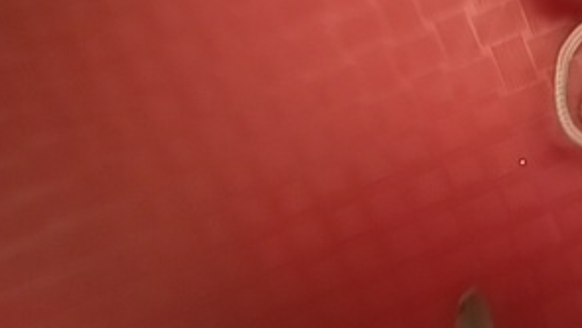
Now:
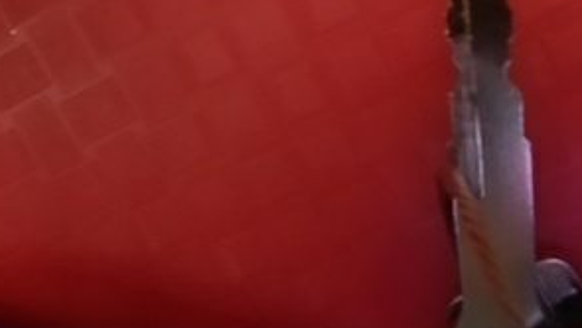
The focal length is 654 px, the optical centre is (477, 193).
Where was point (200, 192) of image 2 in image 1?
out of view
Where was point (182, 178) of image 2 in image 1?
out of view
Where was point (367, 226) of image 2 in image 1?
out of view
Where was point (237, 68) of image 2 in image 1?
out of view
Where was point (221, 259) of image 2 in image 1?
out of view
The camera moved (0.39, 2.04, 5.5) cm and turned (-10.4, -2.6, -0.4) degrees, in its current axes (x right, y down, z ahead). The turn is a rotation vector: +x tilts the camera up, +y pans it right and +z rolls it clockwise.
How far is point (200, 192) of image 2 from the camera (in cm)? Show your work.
Same point in image 1: out of view, so can't triangulate
Estimated depth ≈ 8.2 cm
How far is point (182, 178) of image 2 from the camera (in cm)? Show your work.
Same point in image 1: out of view, so can't triangulate
Estimated depth ≈ 8.2 cm
